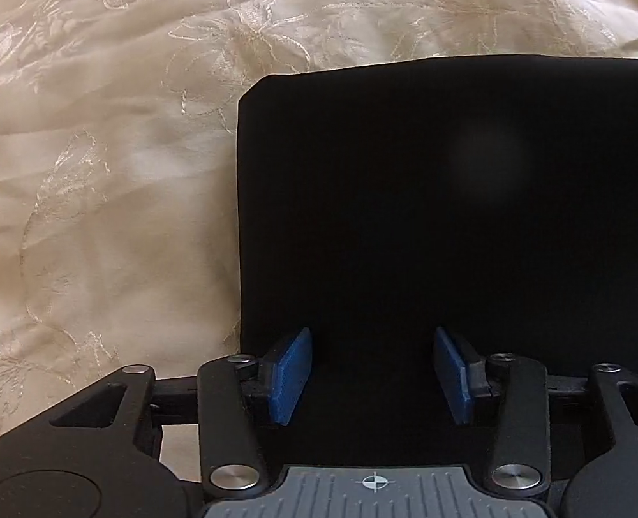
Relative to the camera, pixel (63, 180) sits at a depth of 18.3cm.
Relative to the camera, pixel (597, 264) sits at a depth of 13.3cm.
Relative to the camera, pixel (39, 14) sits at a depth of 22.4cm.
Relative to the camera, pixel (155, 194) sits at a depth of 17.5cm.
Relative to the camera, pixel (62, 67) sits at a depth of 20.3cm.
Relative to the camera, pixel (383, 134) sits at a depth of 15.1cm.
